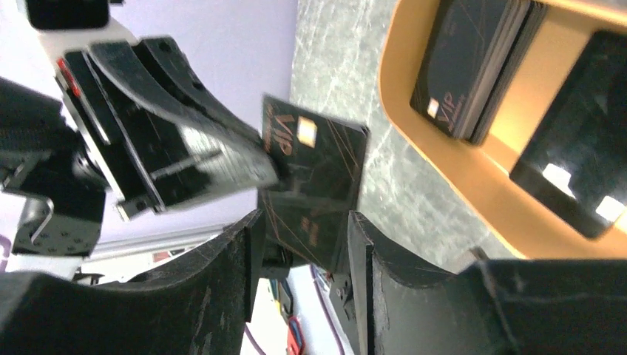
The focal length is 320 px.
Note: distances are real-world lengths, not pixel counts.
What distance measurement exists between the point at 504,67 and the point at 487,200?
7.7cm

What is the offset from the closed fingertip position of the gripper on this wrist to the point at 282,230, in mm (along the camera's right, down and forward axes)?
(-15, 12, 29)

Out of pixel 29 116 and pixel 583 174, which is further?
pixel 29 116

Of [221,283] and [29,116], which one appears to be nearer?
[221,283]

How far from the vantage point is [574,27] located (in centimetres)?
15.2

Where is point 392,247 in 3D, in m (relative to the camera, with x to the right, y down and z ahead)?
(0.022, 0.022, 0.098)

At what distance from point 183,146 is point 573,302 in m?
0.186

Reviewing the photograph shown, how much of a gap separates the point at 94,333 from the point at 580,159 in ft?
0.646

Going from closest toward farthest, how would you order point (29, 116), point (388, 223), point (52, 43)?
point (52, 43), point (29, 116), point (388, 223)

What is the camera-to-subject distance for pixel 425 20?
22.0 cm

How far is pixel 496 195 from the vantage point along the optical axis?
18.5 centimetres

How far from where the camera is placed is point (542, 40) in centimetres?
16.8

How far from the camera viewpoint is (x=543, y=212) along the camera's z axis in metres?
0.174

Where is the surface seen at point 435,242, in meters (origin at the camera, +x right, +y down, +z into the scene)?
(0.099, 0.056, 0.272)

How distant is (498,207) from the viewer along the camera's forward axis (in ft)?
0.583

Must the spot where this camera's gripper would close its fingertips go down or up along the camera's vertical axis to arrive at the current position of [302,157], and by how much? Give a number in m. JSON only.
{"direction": "up", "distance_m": 0.027}

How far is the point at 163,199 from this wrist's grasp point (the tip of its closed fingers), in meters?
0.092

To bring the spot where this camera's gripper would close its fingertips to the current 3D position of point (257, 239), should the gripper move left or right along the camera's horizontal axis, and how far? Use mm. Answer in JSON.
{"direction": "left", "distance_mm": 22}

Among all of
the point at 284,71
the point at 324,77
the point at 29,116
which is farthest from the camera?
the point at 284,71

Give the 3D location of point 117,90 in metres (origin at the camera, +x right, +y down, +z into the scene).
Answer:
(-0.112, -0.047, 0.176)

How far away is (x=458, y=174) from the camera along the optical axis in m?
0.195

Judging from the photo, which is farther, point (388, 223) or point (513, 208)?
point (388, 223)

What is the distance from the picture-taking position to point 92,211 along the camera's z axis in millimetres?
269

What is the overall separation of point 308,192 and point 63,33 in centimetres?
17.0

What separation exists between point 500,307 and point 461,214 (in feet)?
0.744

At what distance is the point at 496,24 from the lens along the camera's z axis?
0.172 metres
